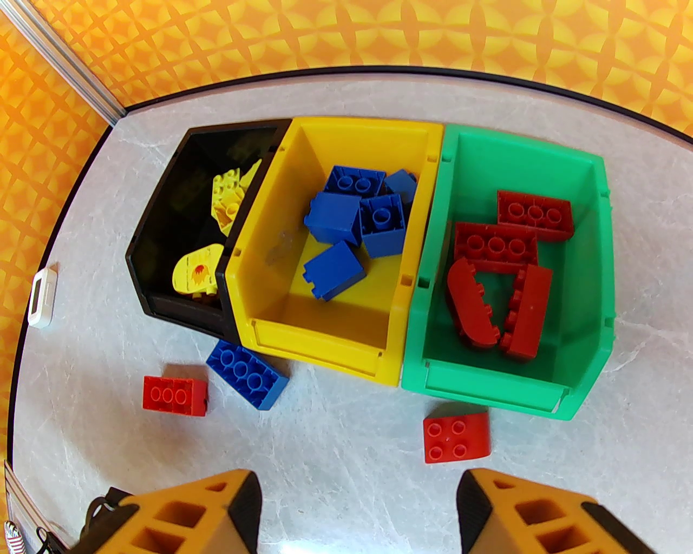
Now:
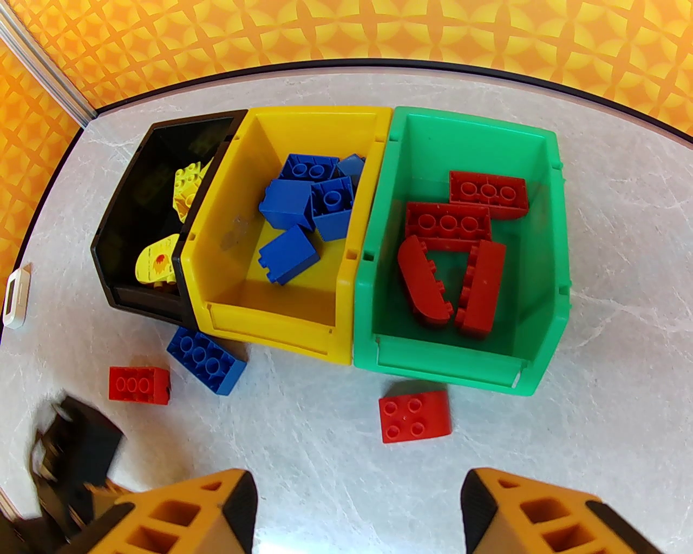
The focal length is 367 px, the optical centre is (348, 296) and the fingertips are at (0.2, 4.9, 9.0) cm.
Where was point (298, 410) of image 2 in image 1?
[340, 427]
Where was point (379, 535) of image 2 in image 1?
[414, 549]
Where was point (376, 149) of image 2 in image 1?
[429, 169]
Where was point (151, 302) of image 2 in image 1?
[189, 314]
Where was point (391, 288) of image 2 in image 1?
[437, 308]
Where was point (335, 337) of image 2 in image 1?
[384, 360]
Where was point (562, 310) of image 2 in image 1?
[606, 342]
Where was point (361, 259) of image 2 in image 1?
[416, 286]
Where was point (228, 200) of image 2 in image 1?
[273, 214]
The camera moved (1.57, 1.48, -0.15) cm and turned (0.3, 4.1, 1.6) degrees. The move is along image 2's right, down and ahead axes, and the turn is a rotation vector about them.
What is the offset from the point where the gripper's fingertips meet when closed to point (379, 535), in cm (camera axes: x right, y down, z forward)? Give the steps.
In image 1: (414, 549)
Lens distortion: too large to triangulate
Depth by eye ≈ 22.0 cm
Right of the camera ≈ 2.2 cm
Down from the camera ≈ 17.4 cm
Offset = (right, down, depth) - fingertips = (2.2, 17.4, 22.0) - (0.2, 4.9, 9.0) = (2.0, 12.5, 13.0) cm
Between the fingers? no
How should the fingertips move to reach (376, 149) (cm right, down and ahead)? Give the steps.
In image 1: (429, 169)
Lens distortion: too large to triangulate
Depth by eye ≈ 22.6 cm
Right of the camera ≈ 1.8 cm
Down from the camera ≈ -9.7 cm
Offset = (right, down, depth) - fingertips = (1.8, -9.7, 22.6) - (0.2, 4.9, 9.0) = (1.6, -14.6, 13.6) cm
Between the fingers? no
